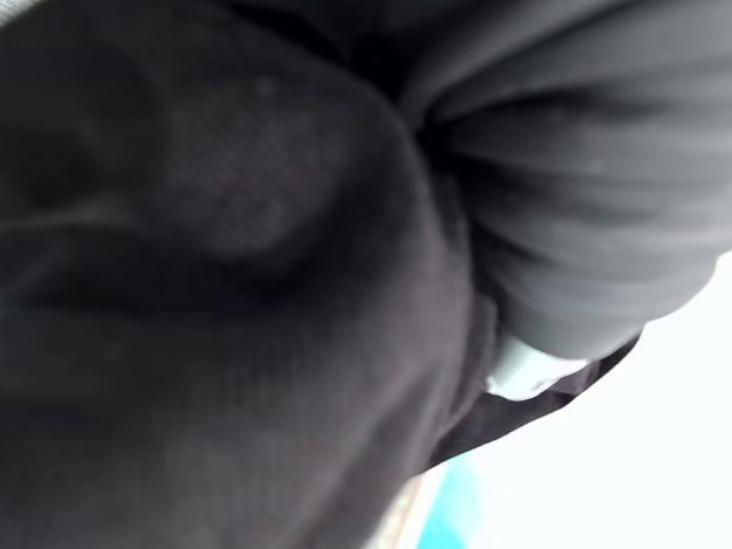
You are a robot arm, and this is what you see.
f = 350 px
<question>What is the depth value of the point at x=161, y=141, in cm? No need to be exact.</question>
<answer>7 cm</answer>
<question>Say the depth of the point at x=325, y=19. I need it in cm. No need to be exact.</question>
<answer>6 cm</answer>
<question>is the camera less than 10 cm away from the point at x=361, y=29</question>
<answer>yes</answer>
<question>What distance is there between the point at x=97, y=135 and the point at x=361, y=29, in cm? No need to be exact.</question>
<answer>5 cm</answer>
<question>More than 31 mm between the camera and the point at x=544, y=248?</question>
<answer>yes</answer>
